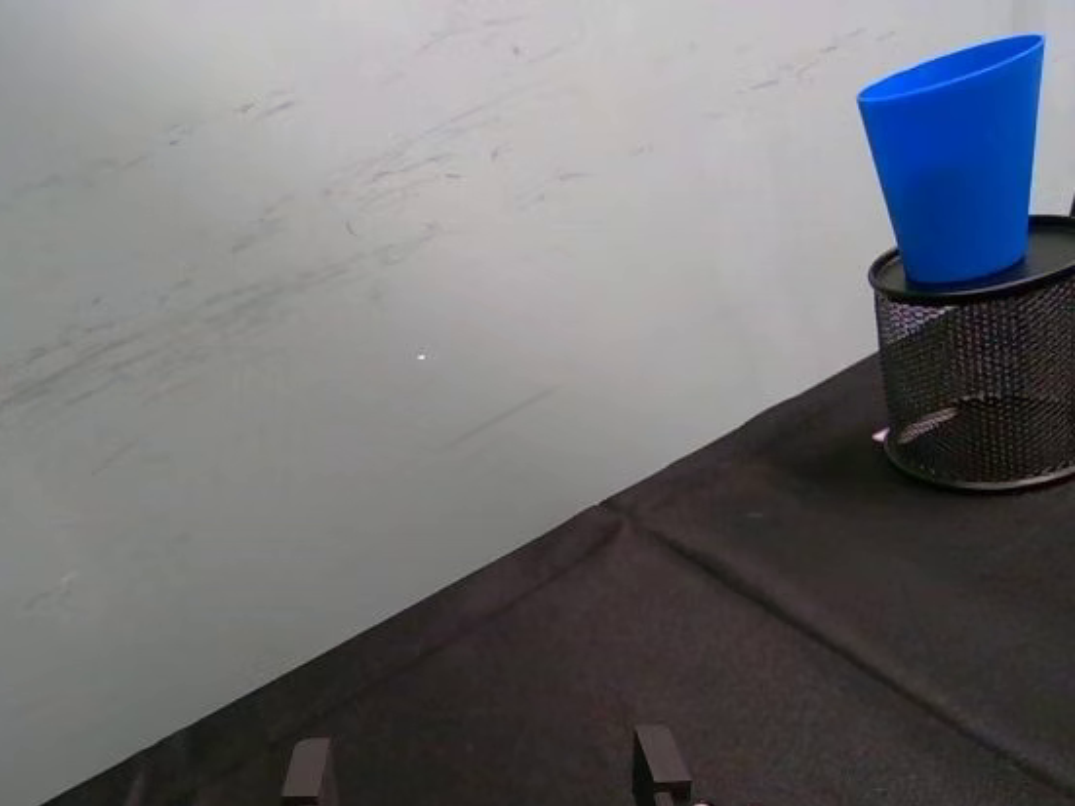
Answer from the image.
<question>What does the blue cup measure lengthwise? Answer in a sentence.</question>
<answer>I make the blue cup about 3.6 inches.</answer>
<question>Depth reading at the blue cup? Answer in a sentence.</question>
<answer>I'd estimate 11.3 inches.</answer>
